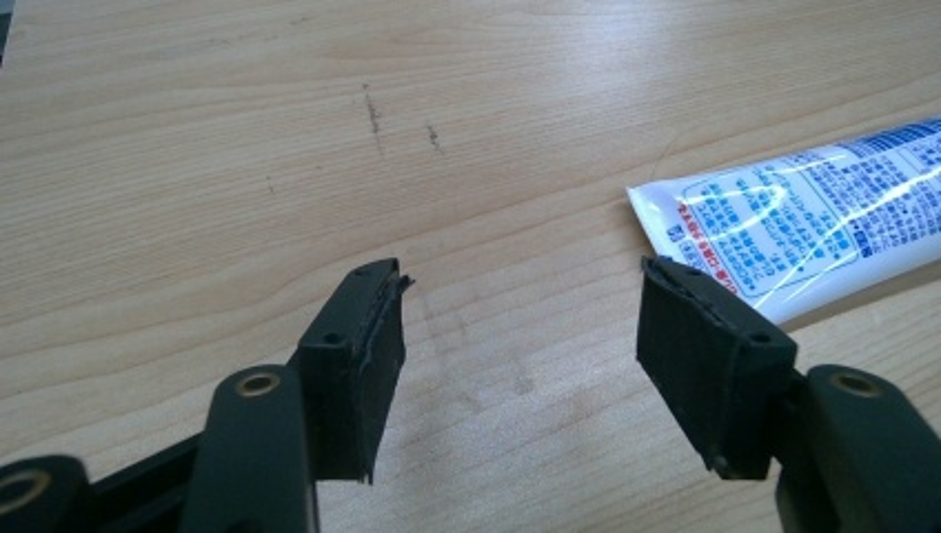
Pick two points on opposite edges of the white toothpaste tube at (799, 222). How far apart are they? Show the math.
Physical size ≈ 4.9 cm
Opposite edges: (784, 157), (818, 306)
Size in pixels = √((818 − 784)² + (306 − 157)²) = 153 px
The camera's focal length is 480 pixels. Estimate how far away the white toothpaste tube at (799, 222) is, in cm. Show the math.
Distance = focal length × physical size ÷ size in pixels = 480 × 4.9 ÷ 153 = 15.4 cm
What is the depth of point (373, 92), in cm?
20.3
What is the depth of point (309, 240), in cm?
16.7
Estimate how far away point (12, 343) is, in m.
0.151
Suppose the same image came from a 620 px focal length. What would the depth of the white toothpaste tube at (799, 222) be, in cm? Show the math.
Distance = focal length × physical size ÷ size in pixels = 620 × 4.9 ÷ 153 = 19.9 cm
